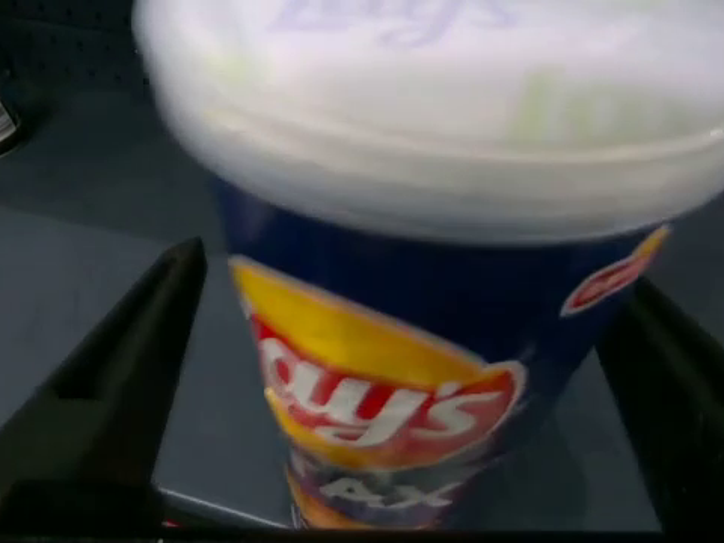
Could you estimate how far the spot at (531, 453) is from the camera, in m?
0.221 m, roughly.
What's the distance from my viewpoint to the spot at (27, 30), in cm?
That's 37.8 cm.
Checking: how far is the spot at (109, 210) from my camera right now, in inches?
The depth is 12.1 in.
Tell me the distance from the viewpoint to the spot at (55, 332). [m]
Roughly 0.244 m.
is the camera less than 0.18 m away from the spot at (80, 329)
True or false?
false
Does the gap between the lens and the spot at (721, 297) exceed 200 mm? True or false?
true
